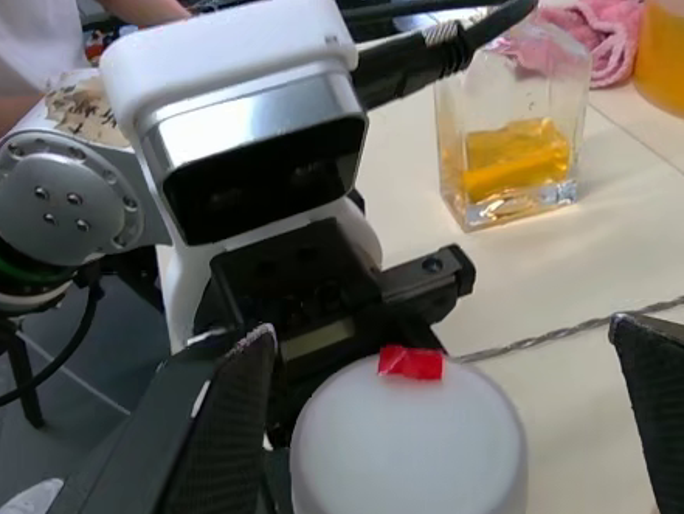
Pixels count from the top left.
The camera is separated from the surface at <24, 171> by 22.8 centimeters.
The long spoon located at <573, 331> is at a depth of 34.9 centimeters.
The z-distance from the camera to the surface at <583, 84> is 38.6 centimeters.
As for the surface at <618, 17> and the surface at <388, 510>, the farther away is the surface at <618, 17>.
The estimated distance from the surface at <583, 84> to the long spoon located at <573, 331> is 15.9 centimeters.
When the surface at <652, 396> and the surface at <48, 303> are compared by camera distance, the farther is the surface at <48, 303>.
